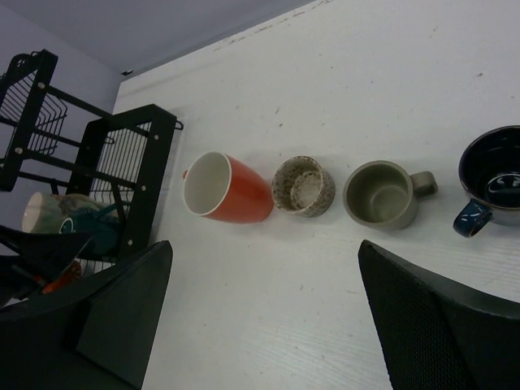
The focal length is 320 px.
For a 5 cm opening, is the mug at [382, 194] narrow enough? No
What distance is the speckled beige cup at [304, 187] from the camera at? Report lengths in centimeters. ~40.9 cm
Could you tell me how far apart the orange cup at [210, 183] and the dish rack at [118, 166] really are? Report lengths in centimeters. ~39.4 cm
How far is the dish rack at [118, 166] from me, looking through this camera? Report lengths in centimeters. ~71.6 cm
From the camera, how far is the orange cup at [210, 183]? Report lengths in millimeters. ~423 mm
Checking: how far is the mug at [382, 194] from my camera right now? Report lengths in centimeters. ~34.5 cm
